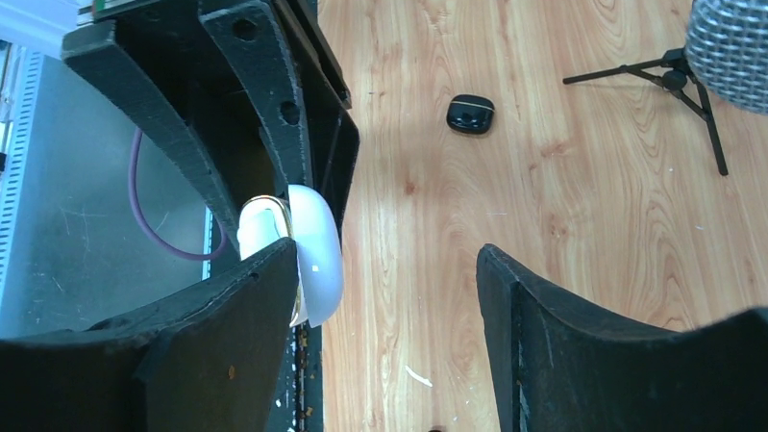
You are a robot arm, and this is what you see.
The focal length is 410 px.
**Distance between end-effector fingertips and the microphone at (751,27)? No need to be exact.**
approx. 11 cm

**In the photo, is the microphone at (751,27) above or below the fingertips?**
above

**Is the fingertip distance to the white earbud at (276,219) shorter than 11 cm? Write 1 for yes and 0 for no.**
1

